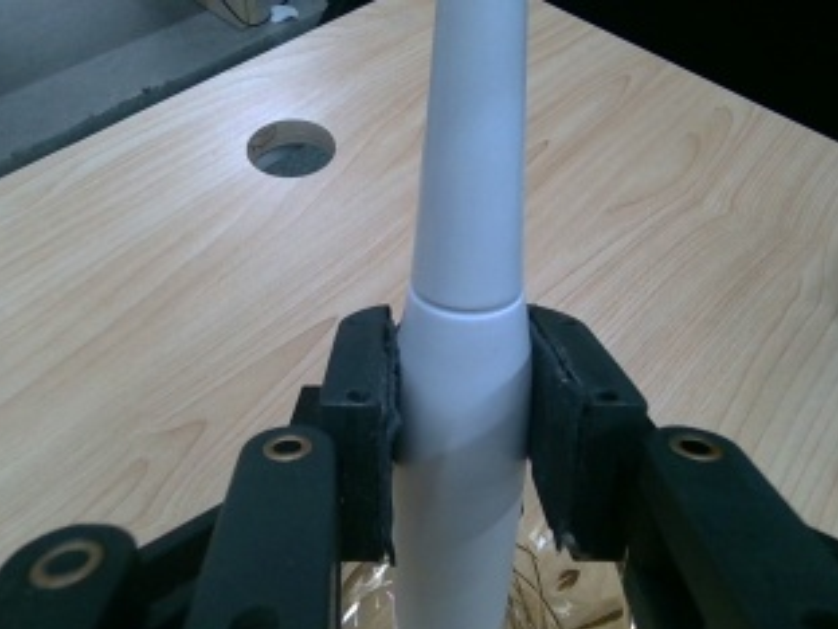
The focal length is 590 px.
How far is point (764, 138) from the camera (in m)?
0.357
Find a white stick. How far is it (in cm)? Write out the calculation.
Pixel: (463, 337)
Edges: (404, 321), (528, 323)
Size in the image = sqrt((528 - 404)**2 + (323 - 321)**2) = 124 px
Physical size ~ 1.9 cm
Distance = focal length * physical size / size in the image = 590 * 1.9 / 124 = 9.0 cm
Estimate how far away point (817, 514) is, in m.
0.224
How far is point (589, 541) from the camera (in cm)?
8.0
